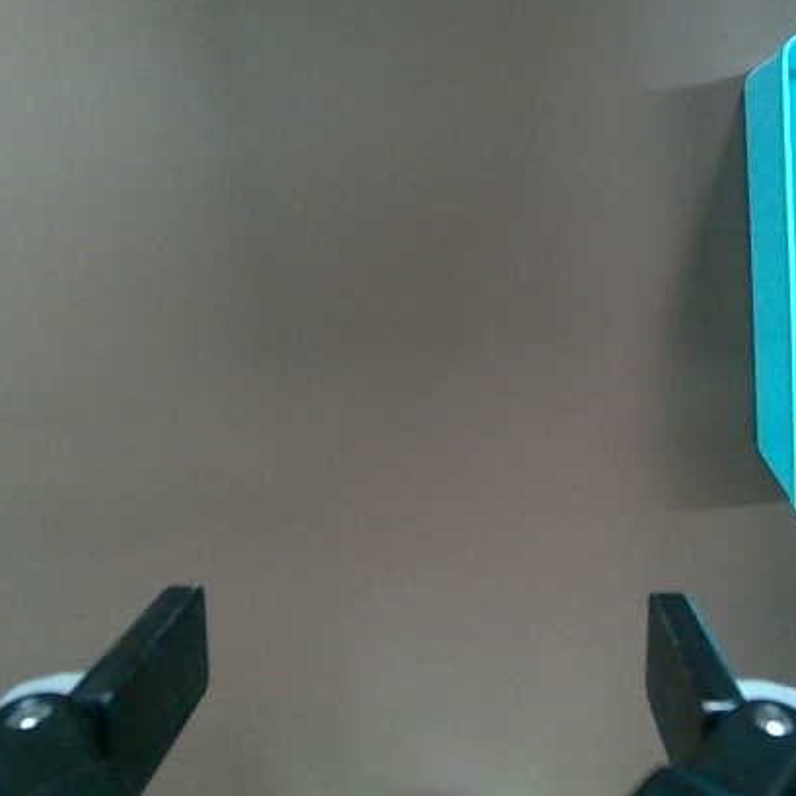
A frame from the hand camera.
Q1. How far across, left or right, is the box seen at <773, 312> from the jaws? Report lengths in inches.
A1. Something like 8.6 in right.

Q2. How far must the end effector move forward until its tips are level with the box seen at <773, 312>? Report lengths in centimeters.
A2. I'd say 36.9 cm.

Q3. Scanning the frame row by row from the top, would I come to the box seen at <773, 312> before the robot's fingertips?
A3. Yes.

